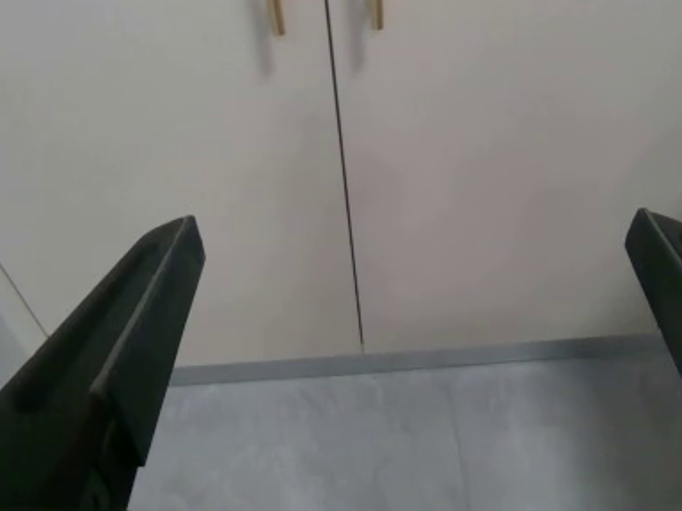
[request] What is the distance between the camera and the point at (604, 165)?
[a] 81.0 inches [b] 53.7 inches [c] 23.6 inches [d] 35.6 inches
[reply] [c]
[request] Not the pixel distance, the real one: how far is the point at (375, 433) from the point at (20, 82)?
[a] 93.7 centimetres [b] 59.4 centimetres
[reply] [b]
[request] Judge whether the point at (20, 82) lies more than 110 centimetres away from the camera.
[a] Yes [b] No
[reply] [b]
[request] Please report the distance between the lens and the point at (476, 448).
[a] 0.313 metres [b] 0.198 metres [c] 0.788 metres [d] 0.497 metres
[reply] [c]
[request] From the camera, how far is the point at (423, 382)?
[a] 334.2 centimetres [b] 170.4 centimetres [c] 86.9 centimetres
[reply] [c]
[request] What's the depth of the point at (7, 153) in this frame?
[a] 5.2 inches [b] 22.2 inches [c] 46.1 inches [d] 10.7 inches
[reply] [b]
